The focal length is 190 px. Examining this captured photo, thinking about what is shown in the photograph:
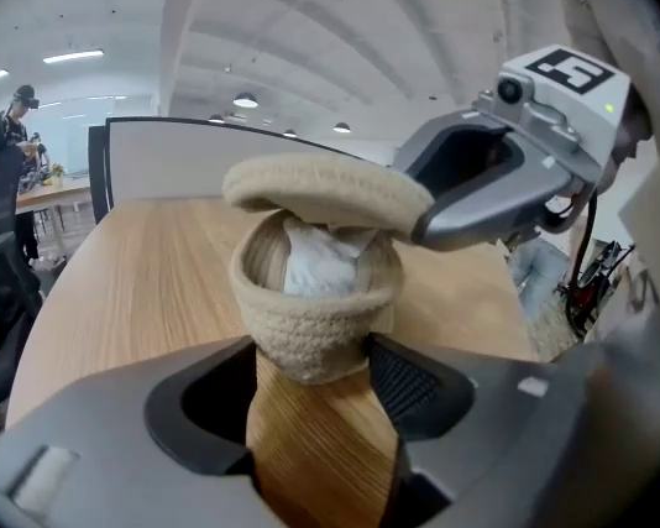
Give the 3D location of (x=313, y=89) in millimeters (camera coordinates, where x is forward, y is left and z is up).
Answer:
(4285, 422, 5292)

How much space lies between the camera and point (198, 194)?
51.1cm

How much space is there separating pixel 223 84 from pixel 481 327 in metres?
7.15

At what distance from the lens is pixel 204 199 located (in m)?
0.49

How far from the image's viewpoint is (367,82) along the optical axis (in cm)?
381.1

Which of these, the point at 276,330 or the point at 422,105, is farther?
the point at 422,105

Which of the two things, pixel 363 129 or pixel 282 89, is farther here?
pixel 363 129

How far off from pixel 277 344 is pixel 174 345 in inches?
3.40

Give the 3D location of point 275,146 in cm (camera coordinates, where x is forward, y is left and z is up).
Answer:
(61.7, 20.8, 45.2)

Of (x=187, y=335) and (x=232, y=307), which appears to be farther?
(x=232, y=307)

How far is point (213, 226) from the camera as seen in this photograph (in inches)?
12.45

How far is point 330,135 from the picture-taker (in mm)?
6182

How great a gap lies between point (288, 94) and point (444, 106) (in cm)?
475.5

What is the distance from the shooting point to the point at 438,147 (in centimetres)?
10.3

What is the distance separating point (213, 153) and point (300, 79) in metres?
5.88

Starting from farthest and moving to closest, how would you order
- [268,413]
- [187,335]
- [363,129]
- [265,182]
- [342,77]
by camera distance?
[363,129] > [342,77] > [187,335] > [268,413] > [265,182]

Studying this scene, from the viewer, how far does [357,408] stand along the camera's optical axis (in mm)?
107

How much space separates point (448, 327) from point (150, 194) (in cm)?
76.9

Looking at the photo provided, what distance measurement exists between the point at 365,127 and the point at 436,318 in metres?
6.95

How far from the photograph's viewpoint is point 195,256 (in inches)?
8.55

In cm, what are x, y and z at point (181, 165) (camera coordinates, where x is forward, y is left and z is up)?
(42.7, 46.0, 30.1)

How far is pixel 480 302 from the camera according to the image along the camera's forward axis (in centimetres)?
26.5

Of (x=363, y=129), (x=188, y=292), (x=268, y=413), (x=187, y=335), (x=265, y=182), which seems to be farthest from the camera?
(x=363, y=129)
